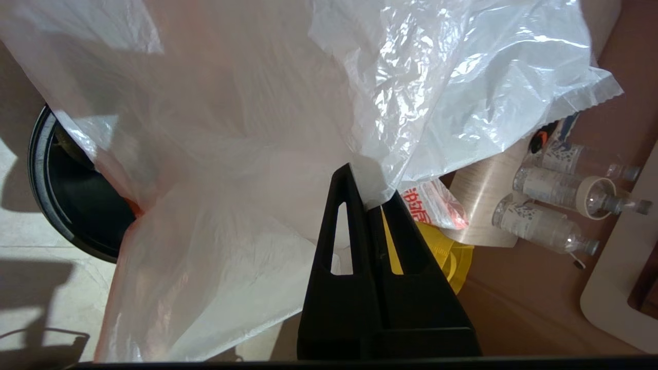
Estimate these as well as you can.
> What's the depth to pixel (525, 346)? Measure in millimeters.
863
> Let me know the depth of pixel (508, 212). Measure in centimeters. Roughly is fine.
70
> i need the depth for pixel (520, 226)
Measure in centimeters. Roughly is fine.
68
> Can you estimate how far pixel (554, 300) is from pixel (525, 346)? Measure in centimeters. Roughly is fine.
14
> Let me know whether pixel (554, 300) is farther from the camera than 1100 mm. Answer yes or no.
No
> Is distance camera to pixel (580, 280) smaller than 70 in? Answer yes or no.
Yes
